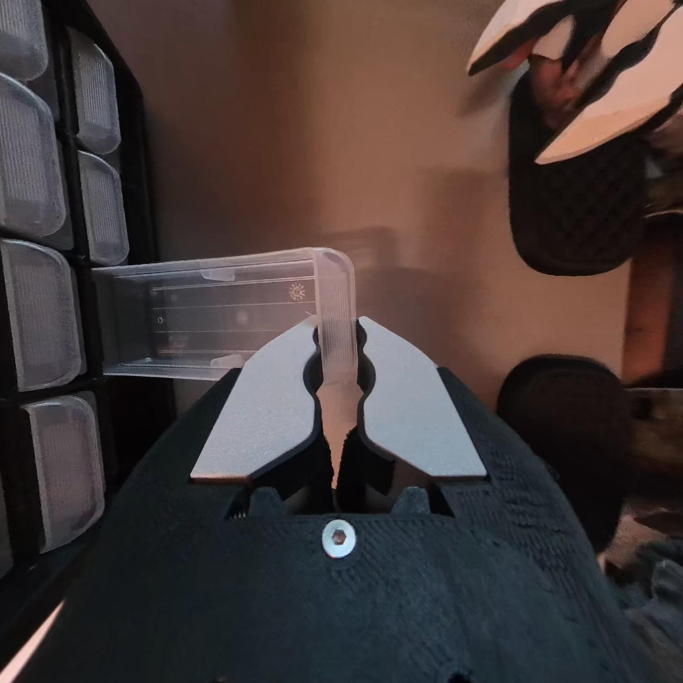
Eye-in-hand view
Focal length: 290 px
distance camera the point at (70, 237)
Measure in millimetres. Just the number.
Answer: 138
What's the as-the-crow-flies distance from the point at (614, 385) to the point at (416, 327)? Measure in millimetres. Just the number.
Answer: 190
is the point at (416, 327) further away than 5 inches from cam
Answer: yes
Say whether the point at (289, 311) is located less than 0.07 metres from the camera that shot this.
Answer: no
